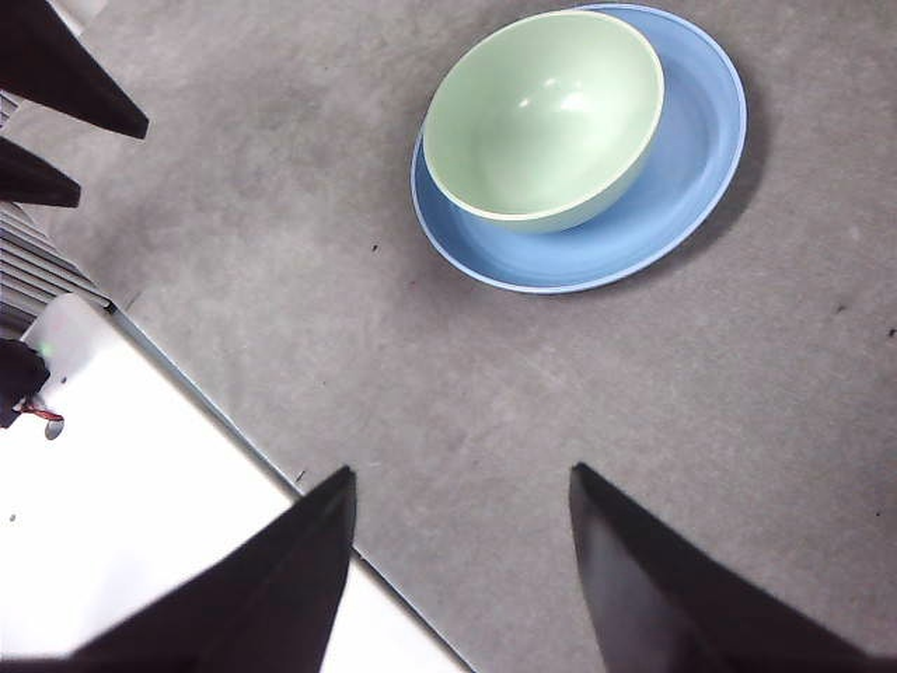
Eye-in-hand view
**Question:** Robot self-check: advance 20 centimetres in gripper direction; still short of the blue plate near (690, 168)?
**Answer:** yes

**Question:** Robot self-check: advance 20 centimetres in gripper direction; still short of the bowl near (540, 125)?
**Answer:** yes

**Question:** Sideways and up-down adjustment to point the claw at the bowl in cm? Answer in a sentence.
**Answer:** Go 5.1 centimetres to the right and 5.0 centimetres up.

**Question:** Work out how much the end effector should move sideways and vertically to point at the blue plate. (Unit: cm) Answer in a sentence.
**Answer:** Shift it 13.1 centimetres to the right and 2.9 centimetres up.

